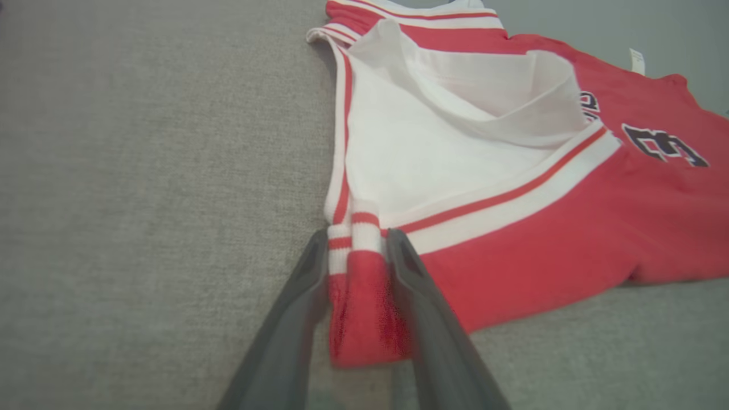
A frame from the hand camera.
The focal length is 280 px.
Point x=127, y=320 — depth?

about 0.077 meters

distance point x=453, y=21 and point x=214, y=235

about 0.243 meters

Camera-wise, point x=249, y=281 or point x=319, y=176, which is closer?

point x=249, y=281

Now determine: point x=131, y=382 or point x=589, y=57, which is farther from the camera?

point x=589, y=57

Going by depth from the camera, is point x=453, y=21 the nearer one relative to point x=214, y=235? Return a boolean.

false

What is the true 3D distance from point x=131, y=382 to point x=127, y=320?

about 0.017 meters

Point x=249, y=281 to point x=589, y=57, how far?

about 0.362 meters

